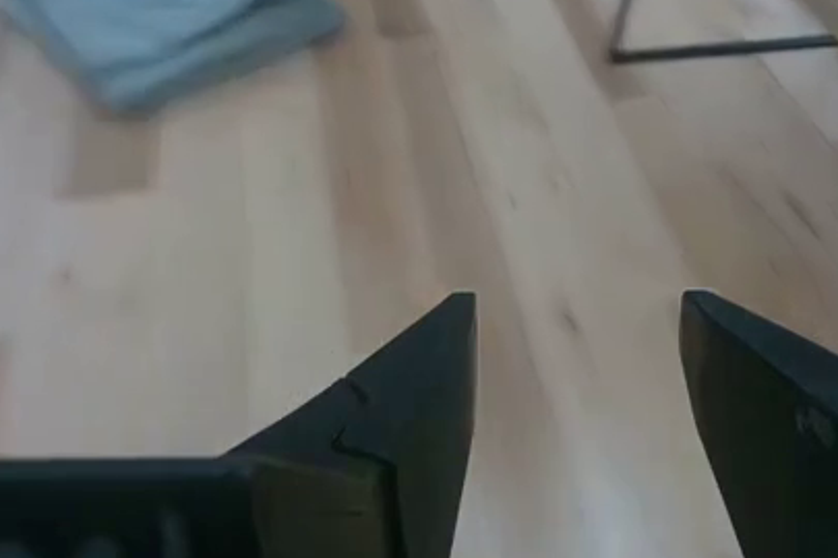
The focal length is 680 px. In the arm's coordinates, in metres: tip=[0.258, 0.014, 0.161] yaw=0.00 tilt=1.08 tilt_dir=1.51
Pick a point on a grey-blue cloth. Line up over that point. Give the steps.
Grey-blue cloth: pixel (162, 27)
Spot straight below the gripper: below the image
Gap right in the image ≈ -0.207 m
Gap up in the image ≈ 0.290 m
Image right, in the arm's axes = (cos(yaw), sin(yaw)) = (cos(0.00), sin(0.00)) = (1.000, 0.000)
Image up, in the arm's axes = (-sin(yaw), cos(yaw)) = (0.000, 1.000)
Move = gap right × image right + gap up × image up = -0.207 × (1.000, 0.000) + 0.290 × (0.000, 1.000) = (-0.207, 0.290) m
Target = tip + move = (0.258, 0.014) + (-0.207, 0.290) = (0.051, 0.304) m
Distance to move = √((-0.207)² + 0.290²) = 0.356 m
Lined up already (within 0.02 m)? 0.356 ≥ 0.02, so no
